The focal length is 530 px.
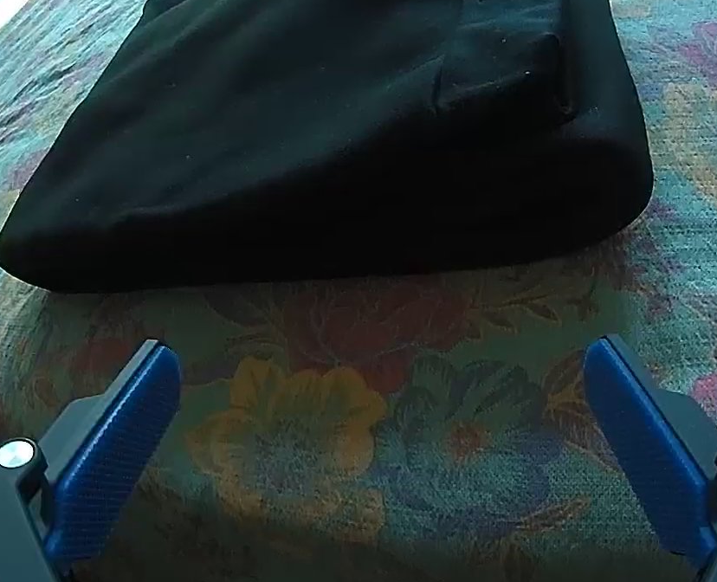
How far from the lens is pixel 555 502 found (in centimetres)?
13.6

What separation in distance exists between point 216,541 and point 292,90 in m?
0.175

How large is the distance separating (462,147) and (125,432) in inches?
4.74

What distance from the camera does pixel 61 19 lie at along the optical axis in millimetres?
688

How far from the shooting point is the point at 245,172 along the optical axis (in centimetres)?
18.6

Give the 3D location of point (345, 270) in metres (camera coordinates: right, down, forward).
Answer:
(-0.005, -0.008, 0.199)

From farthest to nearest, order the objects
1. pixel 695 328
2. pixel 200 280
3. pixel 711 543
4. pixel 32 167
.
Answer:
pixel 32 167
pixel 200 280
pixel 695 328
pixel 711 543

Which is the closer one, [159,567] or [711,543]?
[711,543]

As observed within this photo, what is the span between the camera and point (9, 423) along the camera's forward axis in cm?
24.6

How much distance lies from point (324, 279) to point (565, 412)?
10.4 cm

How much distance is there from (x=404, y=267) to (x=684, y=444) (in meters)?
0.126

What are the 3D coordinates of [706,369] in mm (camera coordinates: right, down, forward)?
(99, 27, 131)

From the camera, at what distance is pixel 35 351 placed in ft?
0.862

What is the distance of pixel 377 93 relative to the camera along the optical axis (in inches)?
6.87

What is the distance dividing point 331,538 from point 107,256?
0.148 m

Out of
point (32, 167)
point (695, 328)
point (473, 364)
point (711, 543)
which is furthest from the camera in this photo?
point (32, 167)

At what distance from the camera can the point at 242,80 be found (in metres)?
0.216

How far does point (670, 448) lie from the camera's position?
7.6 centimetres

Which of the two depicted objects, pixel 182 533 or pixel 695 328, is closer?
pixel 695 328

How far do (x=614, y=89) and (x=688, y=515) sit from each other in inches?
5.18

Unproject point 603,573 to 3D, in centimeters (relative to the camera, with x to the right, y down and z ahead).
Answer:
(6.4, 8.1, 12.1)

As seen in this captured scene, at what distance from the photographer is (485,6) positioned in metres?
0.175
